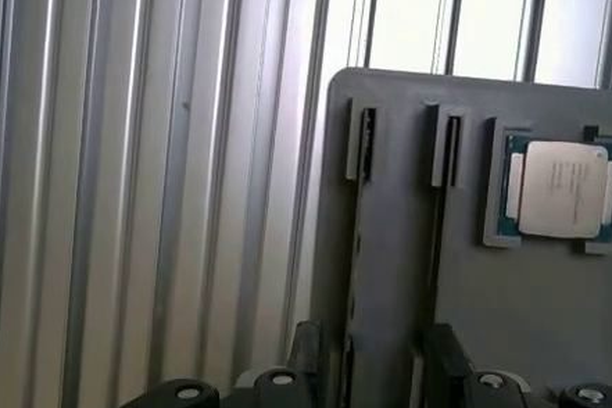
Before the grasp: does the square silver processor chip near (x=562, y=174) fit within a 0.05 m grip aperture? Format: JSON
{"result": true}
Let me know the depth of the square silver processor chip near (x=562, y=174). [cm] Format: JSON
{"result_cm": 24.3}
